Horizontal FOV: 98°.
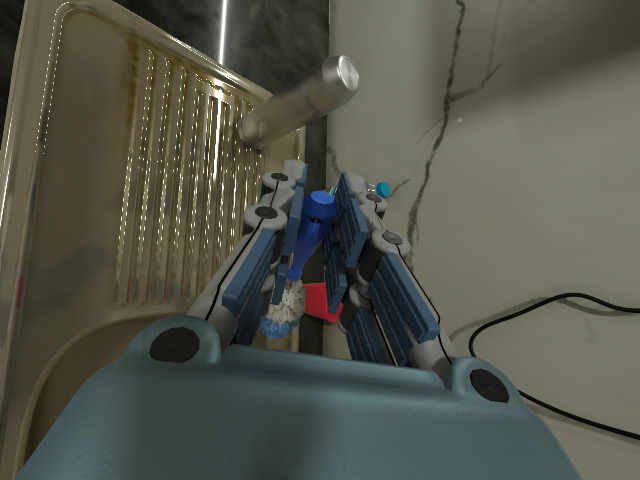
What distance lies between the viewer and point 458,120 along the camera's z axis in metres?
0.501

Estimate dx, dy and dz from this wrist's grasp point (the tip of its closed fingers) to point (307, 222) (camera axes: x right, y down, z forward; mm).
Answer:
(-4, 1, 1)

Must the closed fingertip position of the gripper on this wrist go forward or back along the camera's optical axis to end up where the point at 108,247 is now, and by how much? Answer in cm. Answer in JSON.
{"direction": "forward", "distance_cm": 23.9}

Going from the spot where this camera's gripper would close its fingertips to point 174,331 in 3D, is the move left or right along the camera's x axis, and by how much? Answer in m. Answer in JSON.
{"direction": "left", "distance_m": 0.024}

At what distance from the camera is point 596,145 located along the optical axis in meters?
0.372

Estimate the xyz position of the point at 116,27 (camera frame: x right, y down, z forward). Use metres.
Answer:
(-0.302, -0.316, 0.411)

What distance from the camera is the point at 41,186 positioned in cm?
34.3

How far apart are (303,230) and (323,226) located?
0.51 inches

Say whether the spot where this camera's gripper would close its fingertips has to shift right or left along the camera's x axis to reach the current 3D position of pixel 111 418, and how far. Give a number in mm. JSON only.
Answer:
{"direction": "left", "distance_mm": 25}

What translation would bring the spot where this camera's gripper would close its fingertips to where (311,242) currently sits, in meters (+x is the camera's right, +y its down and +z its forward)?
(-0.003, 0.012, 0.019)

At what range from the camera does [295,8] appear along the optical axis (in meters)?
0.680

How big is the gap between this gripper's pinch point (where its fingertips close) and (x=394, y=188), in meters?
0.468

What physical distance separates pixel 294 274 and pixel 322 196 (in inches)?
3.87

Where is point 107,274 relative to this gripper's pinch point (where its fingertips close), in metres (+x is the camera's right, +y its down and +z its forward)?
(-0.293, 0.058, 0.236)

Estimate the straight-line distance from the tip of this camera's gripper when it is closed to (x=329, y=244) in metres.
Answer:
0.015

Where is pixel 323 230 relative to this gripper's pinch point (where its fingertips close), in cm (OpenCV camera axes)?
(0.4, 0.5, 0.8)

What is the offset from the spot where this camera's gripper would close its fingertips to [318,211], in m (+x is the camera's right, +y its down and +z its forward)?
(0.002, -0.004, -0.008)

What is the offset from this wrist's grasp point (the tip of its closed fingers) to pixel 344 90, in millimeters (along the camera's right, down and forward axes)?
(37, -200, 240)

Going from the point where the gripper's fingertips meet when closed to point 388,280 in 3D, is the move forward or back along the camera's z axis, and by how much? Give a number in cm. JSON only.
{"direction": "back", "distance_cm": 6.0}
